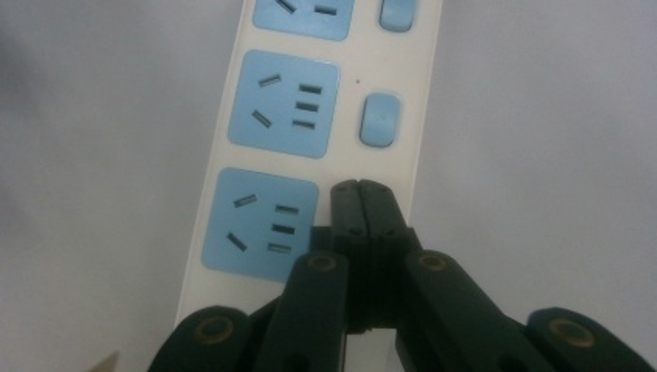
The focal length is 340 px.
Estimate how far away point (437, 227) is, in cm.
14.0
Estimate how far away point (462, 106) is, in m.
0.145
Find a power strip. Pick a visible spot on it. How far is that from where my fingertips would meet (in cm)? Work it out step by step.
Where the fingertips would meet: at (354, 211), depth ≈ 11.2 cm
Power strip: at (319, 121), depth ≈ 11.4 cm
Forward = object depth − fingertip depth = 11.4 − 11.2 = 0.2 cm
Right of the fingertips ≈ -1.1 cm
Down from the fingertips ≈ -3.0 cm
Straight-line distance = √(forward² + right² + down²) = √(0.2² + (-1.1)² + (-3.0)²) = 3.2 cm
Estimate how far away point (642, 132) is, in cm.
14.4
